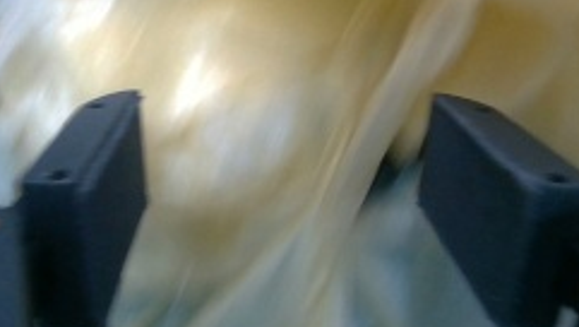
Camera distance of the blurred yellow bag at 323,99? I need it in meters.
0.123 m

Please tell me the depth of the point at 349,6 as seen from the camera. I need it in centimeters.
12.6 cm

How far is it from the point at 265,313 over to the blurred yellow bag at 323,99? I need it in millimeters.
52 mm

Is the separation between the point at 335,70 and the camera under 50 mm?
No

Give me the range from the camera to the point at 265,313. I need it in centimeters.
12.4 cm

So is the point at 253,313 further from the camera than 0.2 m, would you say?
No

